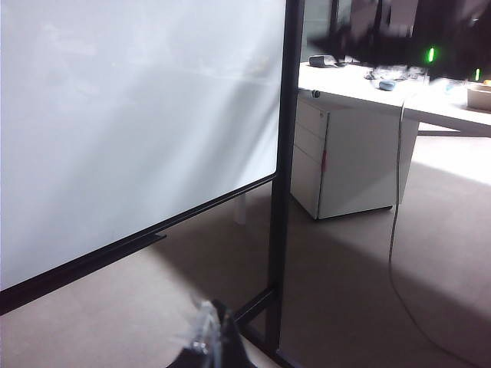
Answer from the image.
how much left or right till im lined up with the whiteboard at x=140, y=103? left: 5.8 inches
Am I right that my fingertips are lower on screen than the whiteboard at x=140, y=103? yes
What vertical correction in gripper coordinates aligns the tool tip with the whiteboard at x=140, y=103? down: 2.1 inches
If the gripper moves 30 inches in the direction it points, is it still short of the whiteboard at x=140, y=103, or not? no
